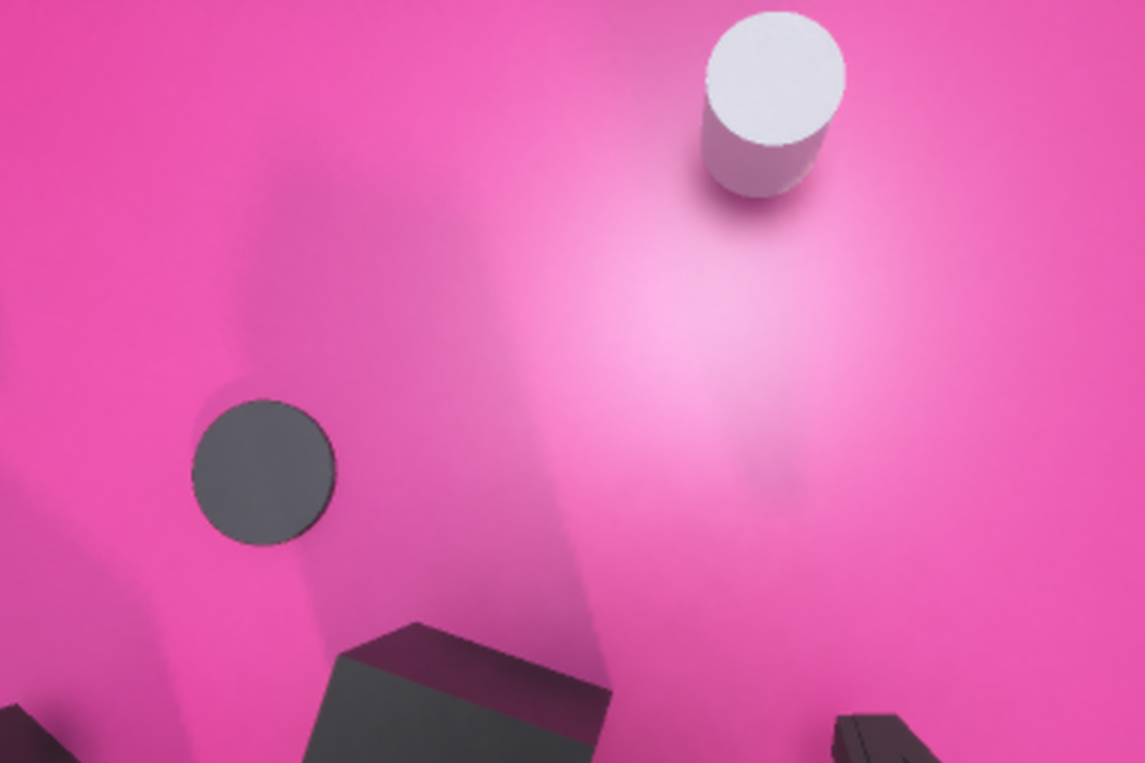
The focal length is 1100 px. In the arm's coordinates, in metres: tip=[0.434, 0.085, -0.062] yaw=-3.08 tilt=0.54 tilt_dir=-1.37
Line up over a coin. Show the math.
Coin: at (264, 474)
Where the gripper would land: (443, 696)
Offset right in the picture ≈ -0.022 m
Offset up in the picture ≈ 0.027 m
Picture right, in the arm's axes = (cos(yaw), sin(yaw)) = (cos(-3.08), sin(-3.08)) = (-0.998, -0.062)
Picture up, in the arm's axes = (-sin(yaw), cos(yaw)) = (0.062, -0.998)
Move = offset right · picture right + offset up · picture up = -0.022 · (-0.998, -0.062) + 0.027 · (0.062, -0.998) = (0.024, -0.026) m
Target = tip + move = (0.434, 0.085) + (0.024, -0.026) = (0.458, 0.059) m
Length of the move = √(0.024² + (-0.026)²) = 0.035 m
Lined up already (within 0.02 m)? 0.035 ≥ 0.02, so no
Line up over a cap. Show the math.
Cap: at (769, 103)
Where the gripper would land: (443, 696)
Offset right in the picture ≈ 0.038 m
Offset up in the picture ≈ 0.066 m
Picture right, in the arm's axes = (cos(yaw), sin(yaw)) = (cos(-3.08), sin(-3.08)) = (-0.998, -0.062)
Picture up, in the arm's axes = (-sin(yaw), cos(yaw)) = (0.062, -0.998)
Move = offset right · picture right + offset up · picture up = 0.038 · (-0.998, -0.062) + 0.066 · (0.062, -0.998) = (-0.034, -0.068) m
Target = tip + move = (0.434, 0.085) + (-0.034, -0.068) = (0.400, 0.017) m
Length of the move = √((-0.034)² + (-0.068)²) = 0.076 m
Lined up already (within 0.02 m)? 0.076 ≥ 0.02, so no
